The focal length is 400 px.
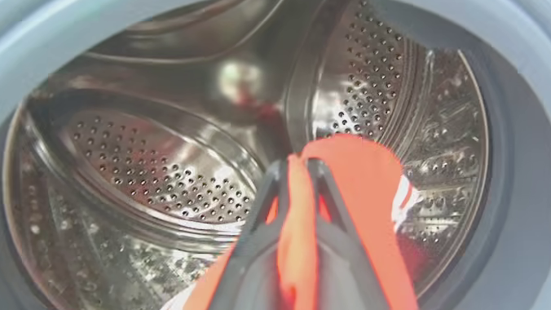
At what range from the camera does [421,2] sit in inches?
5.45

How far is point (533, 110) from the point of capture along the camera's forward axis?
198 millimetres

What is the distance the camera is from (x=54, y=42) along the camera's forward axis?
13.2 centimetres

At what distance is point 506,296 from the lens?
260 mm

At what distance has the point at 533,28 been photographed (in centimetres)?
14.2

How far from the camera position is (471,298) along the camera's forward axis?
0.942 feet
